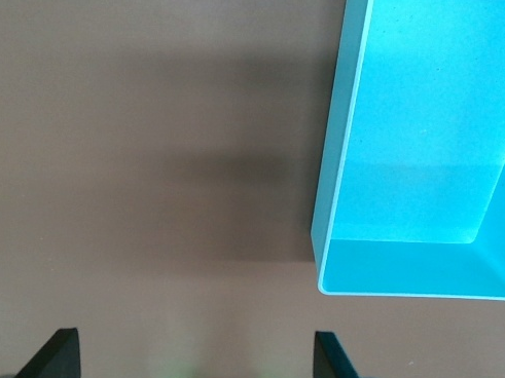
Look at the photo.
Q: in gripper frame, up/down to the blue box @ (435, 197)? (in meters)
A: Aligning the fingers with the blue box @ (435, 197), as seen in the wrist camera, takes a vertical move of 0.019 m up.
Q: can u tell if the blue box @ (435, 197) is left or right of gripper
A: Aligning the TCP with the blue box @ (435, 197) requires a shift to the right.
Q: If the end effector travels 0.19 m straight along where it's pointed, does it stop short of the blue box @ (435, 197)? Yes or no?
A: Yes.
